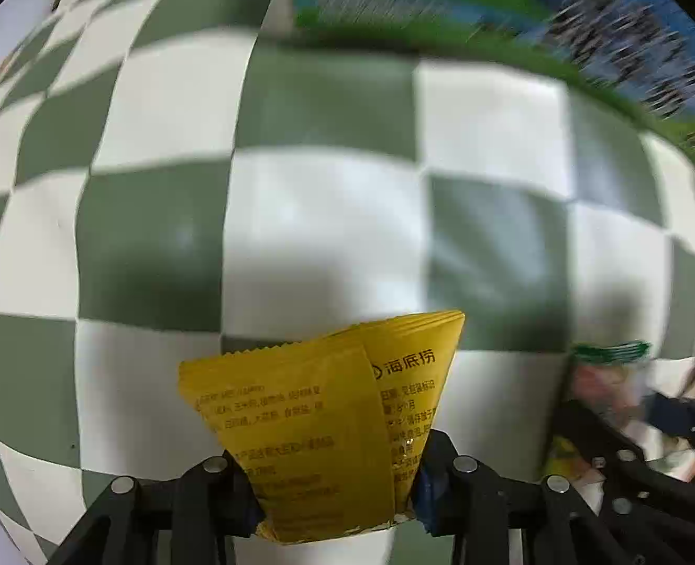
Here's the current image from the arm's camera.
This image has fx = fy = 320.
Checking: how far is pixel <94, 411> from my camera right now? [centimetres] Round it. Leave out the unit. 12
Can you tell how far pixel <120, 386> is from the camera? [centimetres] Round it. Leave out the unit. 12
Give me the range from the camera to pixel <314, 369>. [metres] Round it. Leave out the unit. 0.08
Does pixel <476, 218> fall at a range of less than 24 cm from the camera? yes
